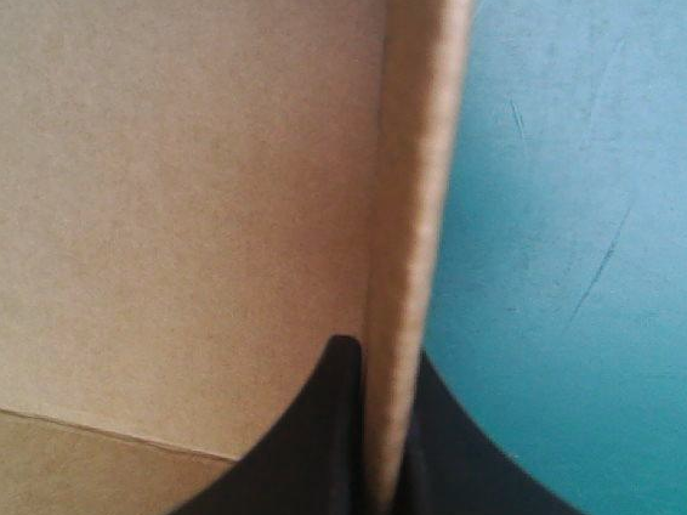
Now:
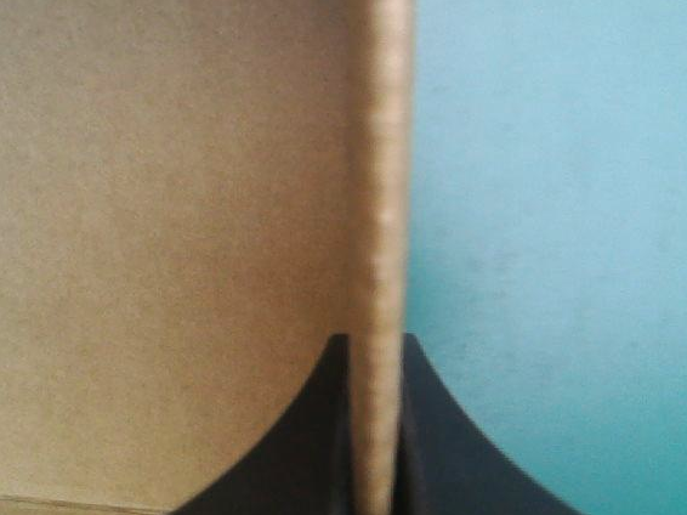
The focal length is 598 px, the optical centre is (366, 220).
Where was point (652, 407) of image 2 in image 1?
out of view
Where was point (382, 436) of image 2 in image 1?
moved
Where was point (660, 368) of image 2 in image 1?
out of view
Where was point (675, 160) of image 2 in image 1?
out of view
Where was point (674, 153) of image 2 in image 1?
out of view
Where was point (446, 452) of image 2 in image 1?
on the gripper
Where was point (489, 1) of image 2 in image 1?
out of view
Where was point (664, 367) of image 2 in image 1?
out of view
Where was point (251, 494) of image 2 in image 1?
on the gripper
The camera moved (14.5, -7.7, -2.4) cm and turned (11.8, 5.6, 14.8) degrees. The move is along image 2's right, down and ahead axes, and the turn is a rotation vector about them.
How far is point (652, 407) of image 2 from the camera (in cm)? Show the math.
Match in image 1: out of view, so can't triangulate
Estimated depth ≈ 23.2 cm
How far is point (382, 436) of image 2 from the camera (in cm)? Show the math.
Match in image 1: it moved, so can't triangulate
Estimated depth ≈ 8.0 cm
